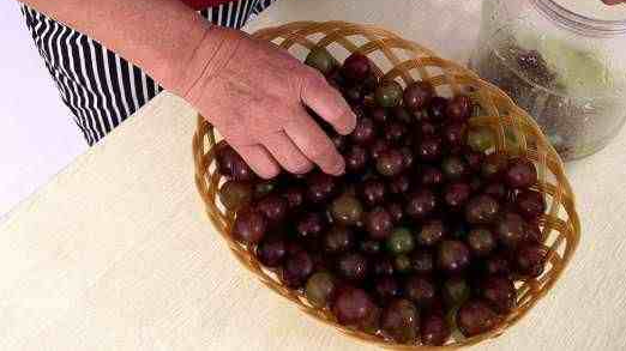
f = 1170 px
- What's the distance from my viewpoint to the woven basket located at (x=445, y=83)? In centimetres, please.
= 88.5
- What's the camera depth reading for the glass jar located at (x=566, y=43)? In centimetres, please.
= 88.9
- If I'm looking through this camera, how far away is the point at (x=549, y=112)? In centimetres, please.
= 91.2
